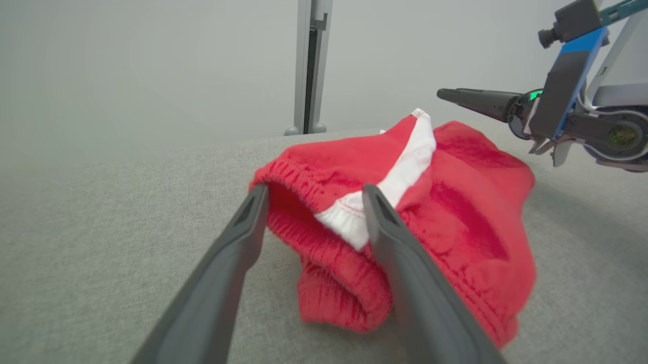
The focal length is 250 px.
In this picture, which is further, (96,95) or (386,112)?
(386,112)

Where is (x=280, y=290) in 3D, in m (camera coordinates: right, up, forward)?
(-0.024, -0.067, 0.144)

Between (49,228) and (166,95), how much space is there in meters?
0.399

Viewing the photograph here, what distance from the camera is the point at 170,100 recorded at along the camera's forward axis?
1.642 feet

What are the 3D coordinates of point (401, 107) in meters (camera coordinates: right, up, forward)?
(0.237, 0.205, 0.750)

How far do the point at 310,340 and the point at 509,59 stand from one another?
1.027 metres

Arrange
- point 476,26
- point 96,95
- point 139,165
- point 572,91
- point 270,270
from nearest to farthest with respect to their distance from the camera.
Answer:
point 270,270, point 572,91, point 139,165, point 96,95, point 476,26

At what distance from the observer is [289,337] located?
0.409 feet

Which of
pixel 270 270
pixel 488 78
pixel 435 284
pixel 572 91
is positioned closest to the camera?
pixel 435 284

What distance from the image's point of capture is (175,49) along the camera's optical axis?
0.458 meters

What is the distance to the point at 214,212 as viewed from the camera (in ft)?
0.638

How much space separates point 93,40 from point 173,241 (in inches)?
18.24

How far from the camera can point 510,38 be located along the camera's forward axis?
0.748 meters

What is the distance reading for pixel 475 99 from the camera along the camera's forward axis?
257 mm

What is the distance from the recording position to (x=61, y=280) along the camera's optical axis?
0.137m

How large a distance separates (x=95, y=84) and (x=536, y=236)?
0.672 metres

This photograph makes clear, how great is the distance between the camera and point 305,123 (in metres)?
0.691

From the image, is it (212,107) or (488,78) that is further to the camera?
(488,78)

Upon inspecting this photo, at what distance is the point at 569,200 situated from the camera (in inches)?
9.94

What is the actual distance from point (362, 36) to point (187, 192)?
1.829ft

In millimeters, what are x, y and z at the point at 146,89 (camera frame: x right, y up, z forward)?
(-343, 167, 474)

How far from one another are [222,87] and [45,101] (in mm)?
307
